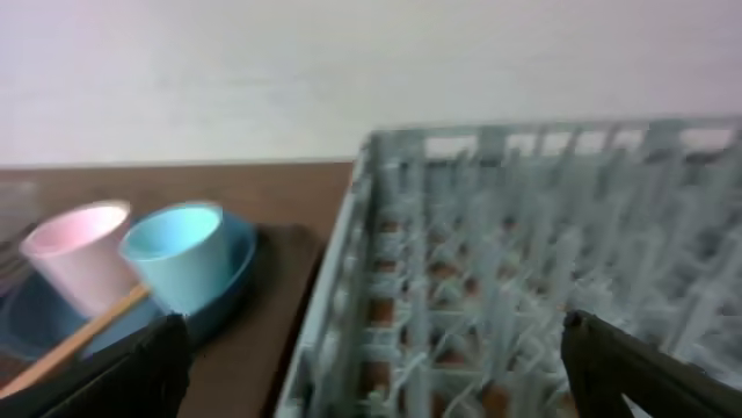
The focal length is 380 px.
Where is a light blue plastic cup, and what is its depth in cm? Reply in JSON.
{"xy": [181, 282], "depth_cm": 28.2}
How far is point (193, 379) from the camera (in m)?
0.28
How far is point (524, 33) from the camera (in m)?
0.51
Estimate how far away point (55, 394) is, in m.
0.06
